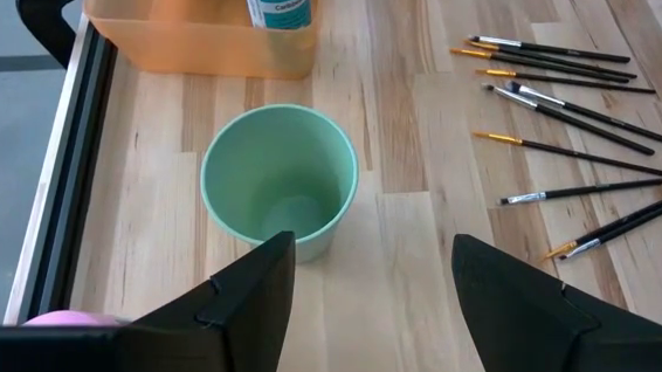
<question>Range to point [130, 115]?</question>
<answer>From where the picture was taken, point [130, 115] is about 341 millimeters away.</answer>
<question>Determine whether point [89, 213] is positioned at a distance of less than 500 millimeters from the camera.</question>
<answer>yes</answer>
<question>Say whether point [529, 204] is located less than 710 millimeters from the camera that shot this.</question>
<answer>yes</answer>
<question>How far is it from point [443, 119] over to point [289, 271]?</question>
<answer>Taking depth into account, point [443, 119] and point [289, 271] are 274 millimeters apart.</answer>
